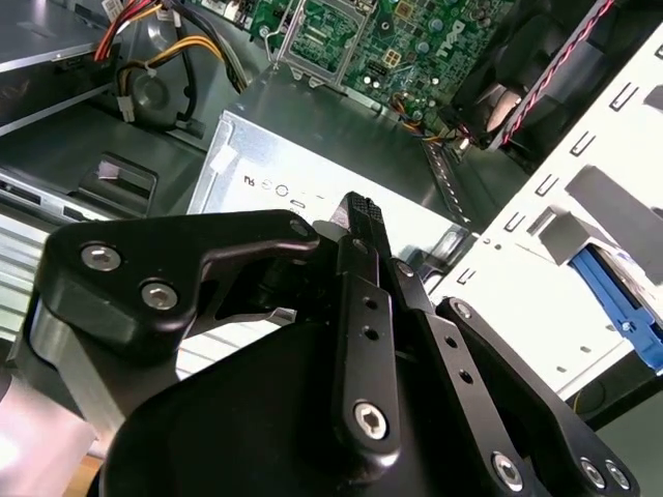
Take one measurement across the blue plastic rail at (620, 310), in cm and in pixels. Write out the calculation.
Physical span ≈ 2.2 cm
Edge pixels: (610, 319), (635, 299)
Span in the image = √((635 - 610)² + (319 - 299)²) = 32 px
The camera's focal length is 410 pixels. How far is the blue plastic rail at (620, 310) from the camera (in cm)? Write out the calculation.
Depth = focal length × physical span / span in the image = 410 × 2.2 / 32 = 28.2 cm
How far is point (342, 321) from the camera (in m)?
0.084
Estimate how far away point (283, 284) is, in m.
0.111
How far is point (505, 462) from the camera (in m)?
0.067
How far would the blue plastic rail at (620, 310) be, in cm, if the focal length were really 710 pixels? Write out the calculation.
Depth = focal length × physical span / span in the image = 710 × 2.2 / 32 = 48.8 cm
